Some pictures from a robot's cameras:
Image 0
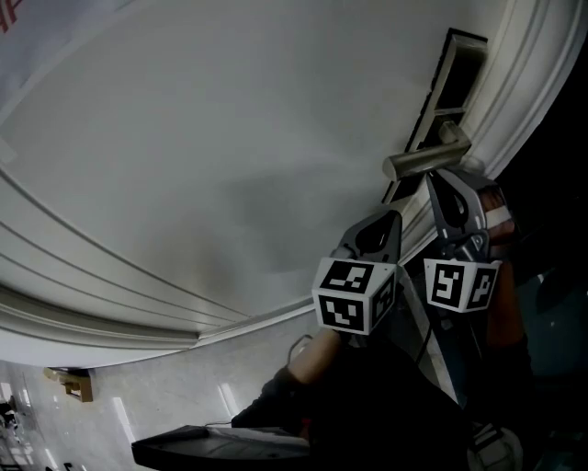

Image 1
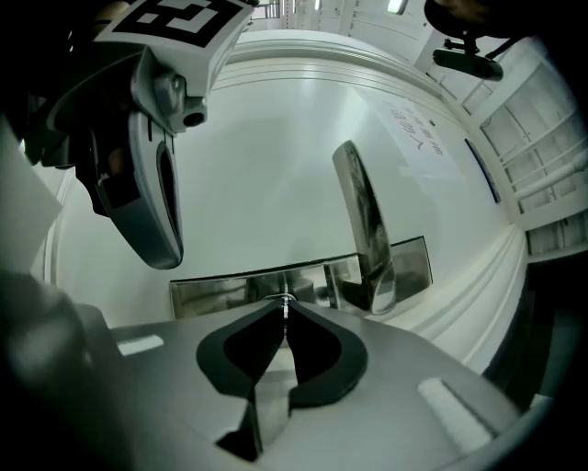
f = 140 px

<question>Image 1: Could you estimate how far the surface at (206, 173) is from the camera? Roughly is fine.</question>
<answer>170 mm</answer>
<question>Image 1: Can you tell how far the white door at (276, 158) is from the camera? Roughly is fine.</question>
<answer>177 mm</answer>
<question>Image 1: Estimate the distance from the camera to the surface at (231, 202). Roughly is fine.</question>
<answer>161 mm</answer>
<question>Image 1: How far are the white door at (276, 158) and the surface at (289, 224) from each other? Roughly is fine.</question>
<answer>98 mm</answer>
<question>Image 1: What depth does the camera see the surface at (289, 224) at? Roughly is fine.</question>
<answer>158 mm</answer>
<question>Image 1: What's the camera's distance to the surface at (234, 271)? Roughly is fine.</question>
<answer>145 mm</answer>
